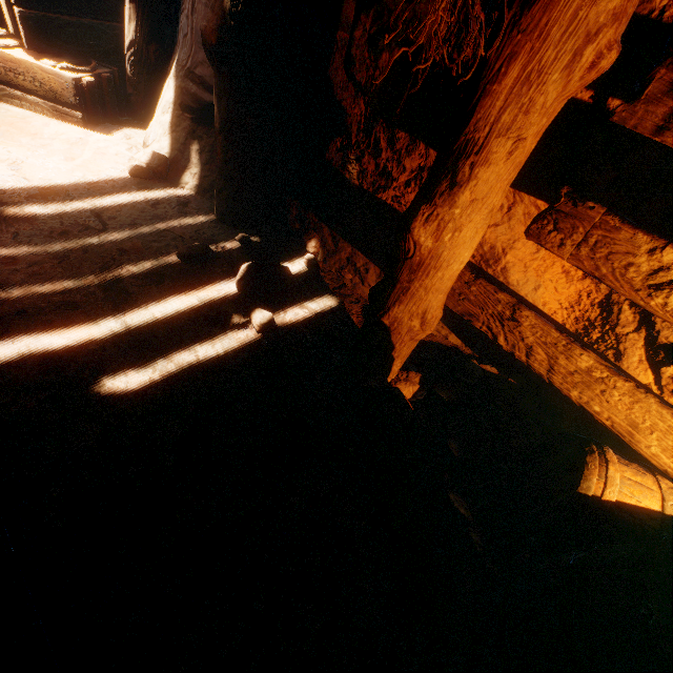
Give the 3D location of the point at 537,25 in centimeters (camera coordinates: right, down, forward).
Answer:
(61, -94, 102)

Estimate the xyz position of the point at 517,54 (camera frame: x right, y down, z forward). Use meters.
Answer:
(0.58, -0.90, 1.07)

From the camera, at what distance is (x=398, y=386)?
2.27m

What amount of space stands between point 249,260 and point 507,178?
6.73 ft

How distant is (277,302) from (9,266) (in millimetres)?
1671

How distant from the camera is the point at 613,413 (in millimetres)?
1567

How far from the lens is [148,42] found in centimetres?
322

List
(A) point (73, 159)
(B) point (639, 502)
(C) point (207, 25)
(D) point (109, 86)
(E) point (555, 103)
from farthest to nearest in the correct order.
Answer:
(D) point (109, 86) → (A) point (73, 159) → (C) point (207, 25) → (B) point (639, 502) → (E) point (555, 103)

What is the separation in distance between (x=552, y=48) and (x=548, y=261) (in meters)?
1.27

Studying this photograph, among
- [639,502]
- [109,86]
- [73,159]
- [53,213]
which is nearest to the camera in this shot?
[639,502]

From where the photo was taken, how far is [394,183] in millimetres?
2391

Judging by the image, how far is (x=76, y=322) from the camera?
2029 mm

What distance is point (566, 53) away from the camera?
3.44 feet

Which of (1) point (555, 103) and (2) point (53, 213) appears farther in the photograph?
(2) point (53, 213)

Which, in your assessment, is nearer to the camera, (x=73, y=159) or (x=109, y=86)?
(x=73, y=159)

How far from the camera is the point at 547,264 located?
208 cm

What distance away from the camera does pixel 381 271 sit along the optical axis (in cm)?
281

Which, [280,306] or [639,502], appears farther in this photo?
[280,306]

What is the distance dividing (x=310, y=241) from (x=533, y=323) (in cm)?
201

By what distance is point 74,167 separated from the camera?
2963 mm

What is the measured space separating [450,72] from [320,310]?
170 cm

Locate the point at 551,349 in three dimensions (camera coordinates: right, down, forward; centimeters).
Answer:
(106, 6, 166)

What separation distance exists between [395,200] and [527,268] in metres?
1.01
